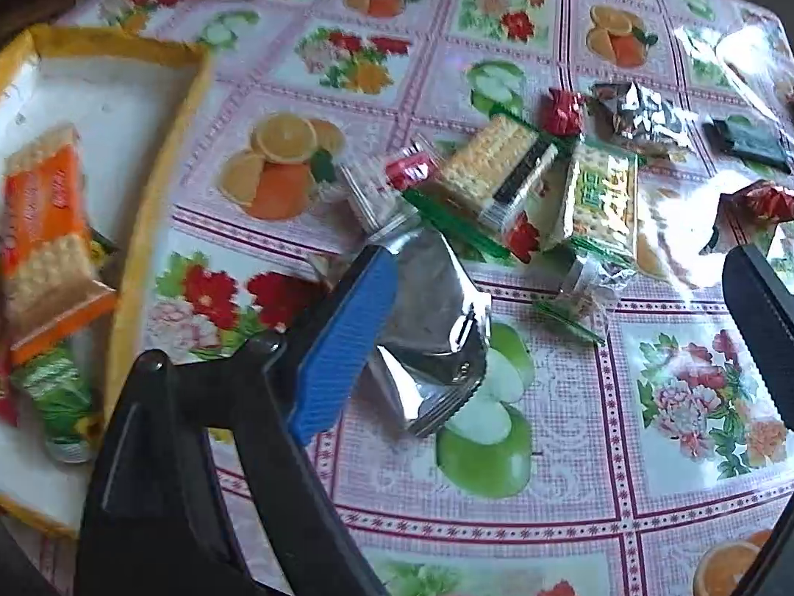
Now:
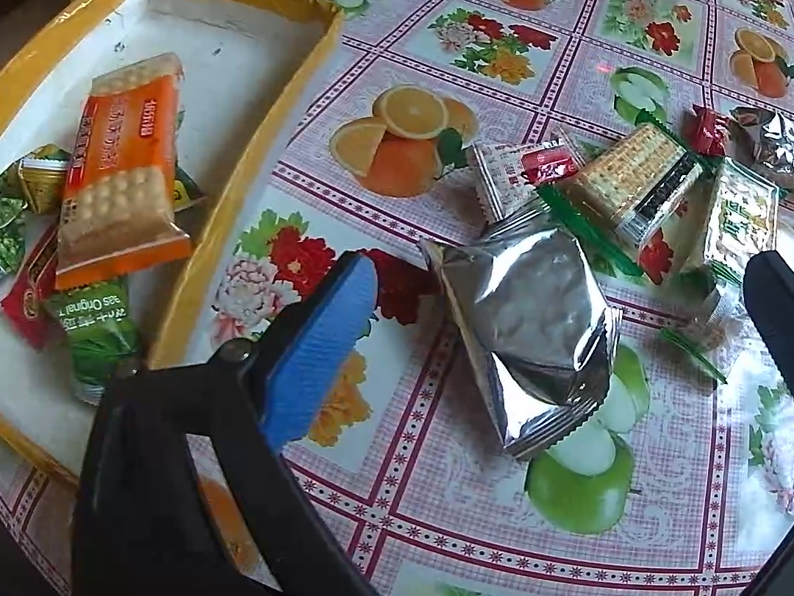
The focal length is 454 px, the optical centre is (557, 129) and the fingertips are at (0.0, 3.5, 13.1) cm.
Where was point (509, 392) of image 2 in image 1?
[401, 380]
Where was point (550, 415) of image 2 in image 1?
[440, 395]
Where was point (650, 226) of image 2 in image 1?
[510, 210]
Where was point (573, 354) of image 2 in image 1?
[449, 338]
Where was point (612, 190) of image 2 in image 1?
[469, 182]
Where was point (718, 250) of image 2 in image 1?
[577, 224]
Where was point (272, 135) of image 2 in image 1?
[165, 182]
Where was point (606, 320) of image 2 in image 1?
[474, 303]
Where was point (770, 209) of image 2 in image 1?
[629, 177]
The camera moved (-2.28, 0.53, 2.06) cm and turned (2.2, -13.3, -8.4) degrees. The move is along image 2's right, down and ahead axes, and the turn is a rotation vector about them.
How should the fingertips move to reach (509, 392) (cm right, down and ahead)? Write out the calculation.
Match in image 1: (401, 380)
Lens distortion: too large to triangulate
Depth by eye ≈ 13.7 cm
Right of the camera ≈ -1.7 cm
Down from the camera ≈ 9.0 cm
Offset = (right, down, depth) - fingertips = (-1.7, 9.0, 13.7) - (0.0, 3.5, 13.1) = (-1.7, 5.5, 0.6) cm
Would closing now pinch that exact spot? no
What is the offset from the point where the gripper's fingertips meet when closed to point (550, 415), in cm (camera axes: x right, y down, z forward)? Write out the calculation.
Match in image 1: (440, 395)
Lens distortion: too large to triangulate
Depth by eye ≈ 13.6 cm
Right of the camera ≈ -0.3 cm
Down from the camera ≈ 10.0 cm
Offset = (right, down, depth) - fingertips = (-0.3, 10.0, 13.6) - (0.0, 3.5, 13.1) = (-0.3, 6.5, 0.5) cm
Would closing now pinch that exact spot? no
